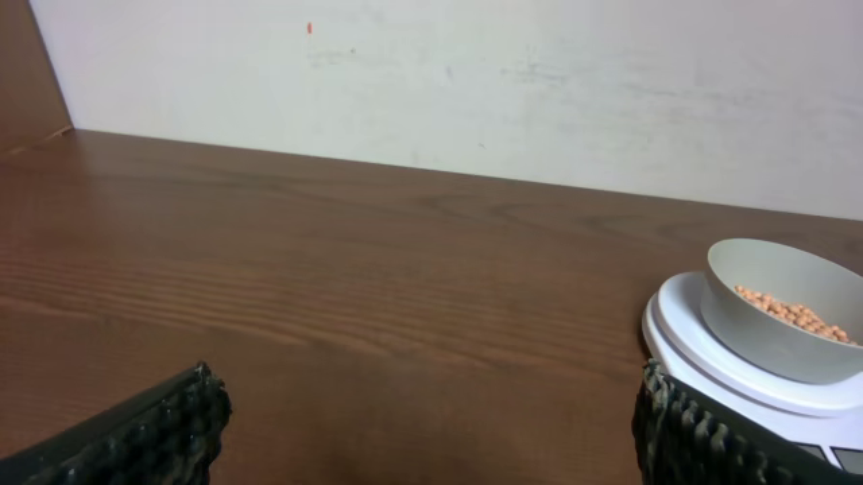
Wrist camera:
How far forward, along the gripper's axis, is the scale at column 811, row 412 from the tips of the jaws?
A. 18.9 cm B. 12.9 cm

B. 12.9 cm

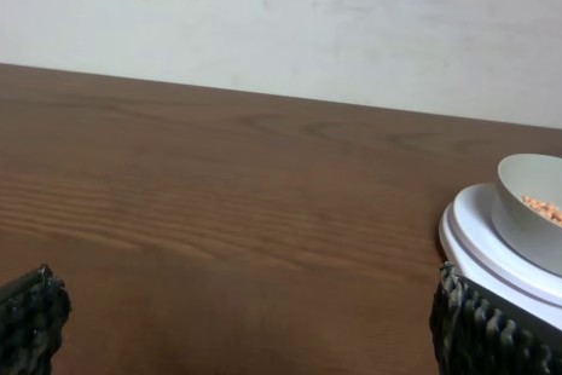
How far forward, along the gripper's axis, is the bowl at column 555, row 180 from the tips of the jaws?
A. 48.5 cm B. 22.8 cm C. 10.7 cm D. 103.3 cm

B. 22.8 cm

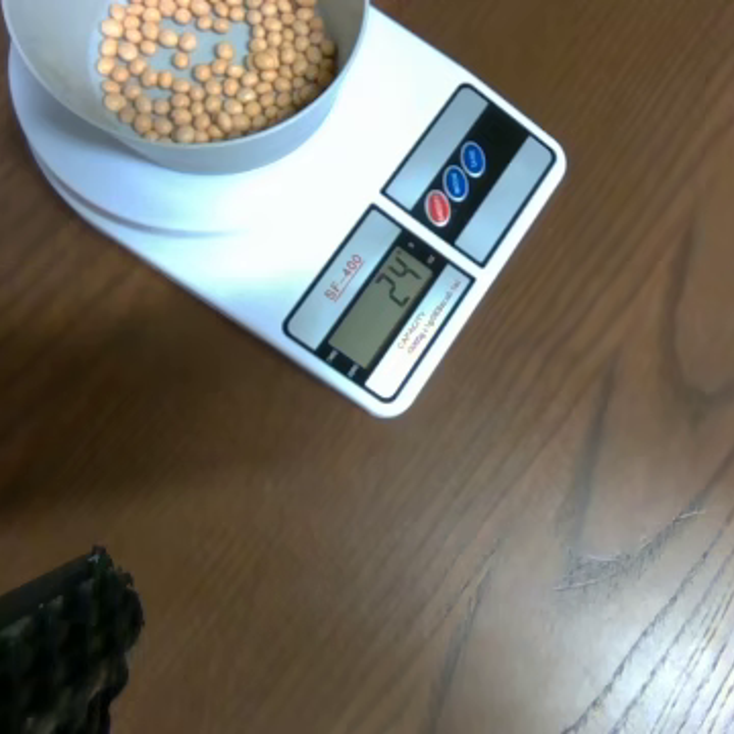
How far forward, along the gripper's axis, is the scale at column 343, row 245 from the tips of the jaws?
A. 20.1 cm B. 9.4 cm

A. 20.1 cm

